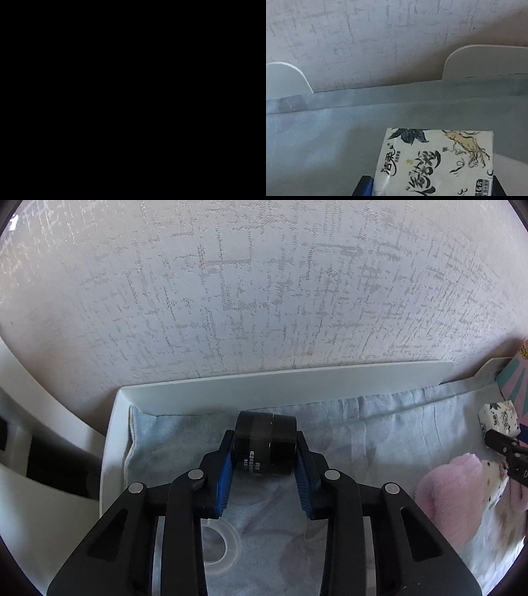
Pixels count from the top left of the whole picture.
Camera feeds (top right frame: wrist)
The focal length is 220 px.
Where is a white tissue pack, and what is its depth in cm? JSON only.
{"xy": [434, 172], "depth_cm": 10.3}
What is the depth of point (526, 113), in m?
0.161
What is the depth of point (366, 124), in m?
0.145
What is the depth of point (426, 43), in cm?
13.3
